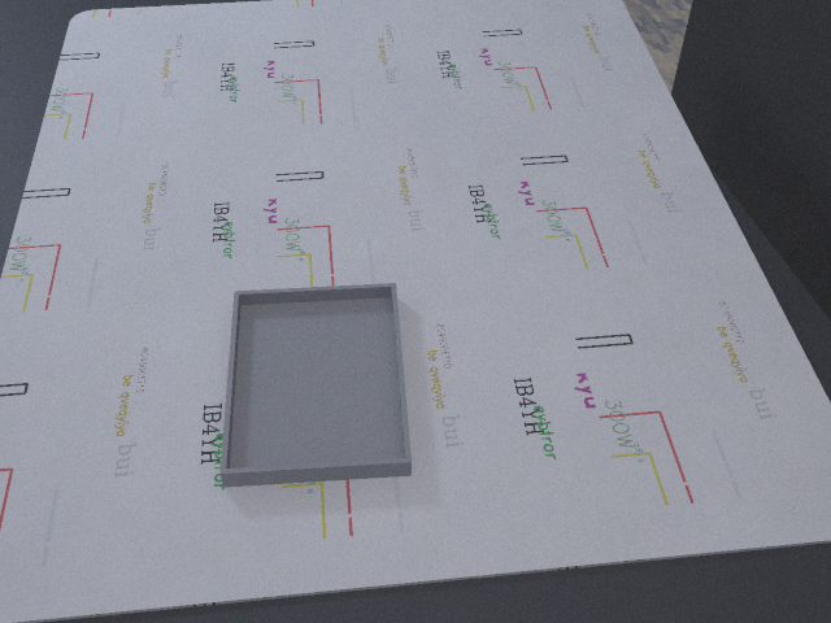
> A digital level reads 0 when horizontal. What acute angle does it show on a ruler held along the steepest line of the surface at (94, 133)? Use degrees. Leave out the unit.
0
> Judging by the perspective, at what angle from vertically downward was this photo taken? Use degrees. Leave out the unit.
43
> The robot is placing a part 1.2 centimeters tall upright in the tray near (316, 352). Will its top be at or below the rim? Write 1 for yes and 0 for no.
0
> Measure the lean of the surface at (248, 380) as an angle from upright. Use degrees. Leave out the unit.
90
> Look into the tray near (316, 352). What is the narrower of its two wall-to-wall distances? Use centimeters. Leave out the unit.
8.0
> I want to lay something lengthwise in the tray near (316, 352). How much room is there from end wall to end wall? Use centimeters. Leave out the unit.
10.9
